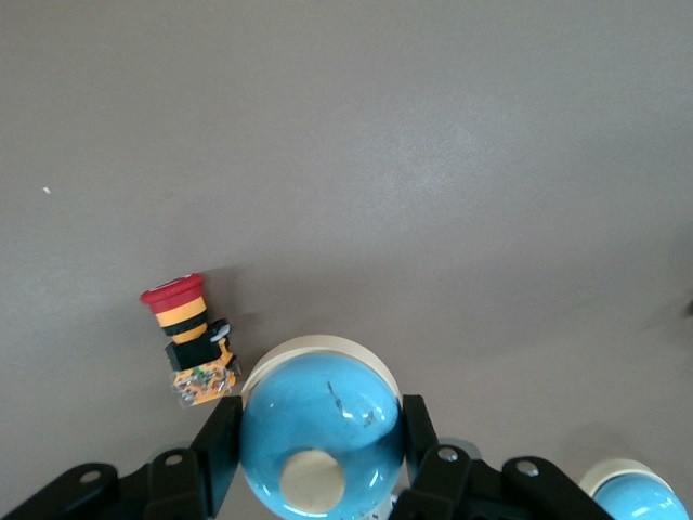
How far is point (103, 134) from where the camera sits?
0.891 ft

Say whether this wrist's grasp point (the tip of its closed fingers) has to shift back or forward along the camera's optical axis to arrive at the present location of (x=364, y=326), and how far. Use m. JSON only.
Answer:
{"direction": "forward", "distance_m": 0.119}

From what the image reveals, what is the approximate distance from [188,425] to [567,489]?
258 millimetres

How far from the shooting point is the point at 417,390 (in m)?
0.287

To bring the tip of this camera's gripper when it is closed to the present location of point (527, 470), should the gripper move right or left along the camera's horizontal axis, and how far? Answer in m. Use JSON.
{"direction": "right", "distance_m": 0.055}

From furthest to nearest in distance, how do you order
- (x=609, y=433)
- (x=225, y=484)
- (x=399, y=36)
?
(x=609, y=433) → (x=399, y=36) → (x=225, y=484)

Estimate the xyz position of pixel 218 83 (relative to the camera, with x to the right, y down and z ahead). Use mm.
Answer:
(-84, -115, 269)

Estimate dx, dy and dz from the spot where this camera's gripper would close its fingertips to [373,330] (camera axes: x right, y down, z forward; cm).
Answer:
(2.7, -1.3, 12.0)

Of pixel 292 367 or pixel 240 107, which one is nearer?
pixel 292 367

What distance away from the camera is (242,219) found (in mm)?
277

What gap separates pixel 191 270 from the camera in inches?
11.02

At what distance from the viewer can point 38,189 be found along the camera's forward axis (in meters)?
0.274

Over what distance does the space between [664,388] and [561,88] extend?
0.713 feet

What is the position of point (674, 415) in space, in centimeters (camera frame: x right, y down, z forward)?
(22.7, 10.7, 29.0)

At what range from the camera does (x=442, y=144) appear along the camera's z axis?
0.273m

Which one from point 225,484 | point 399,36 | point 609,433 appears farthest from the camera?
point 609,433

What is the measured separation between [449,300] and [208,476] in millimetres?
199

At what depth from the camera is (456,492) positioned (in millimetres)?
96

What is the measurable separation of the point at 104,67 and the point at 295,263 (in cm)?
17.6

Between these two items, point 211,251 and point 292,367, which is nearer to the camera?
point 292,367

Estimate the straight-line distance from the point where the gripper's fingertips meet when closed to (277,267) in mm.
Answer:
134

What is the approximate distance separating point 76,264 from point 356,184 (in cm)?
19.5

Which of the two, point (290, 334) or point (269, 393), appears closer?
point (269, 393)

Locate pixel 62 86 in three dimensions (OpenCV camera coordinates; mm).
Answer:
(-186, -114, 269)

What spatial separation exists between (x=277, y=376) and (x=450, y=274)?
0.560ft

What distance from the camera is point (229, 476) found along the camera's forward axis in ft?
0.449

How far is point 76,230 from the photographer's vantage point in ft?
0.908
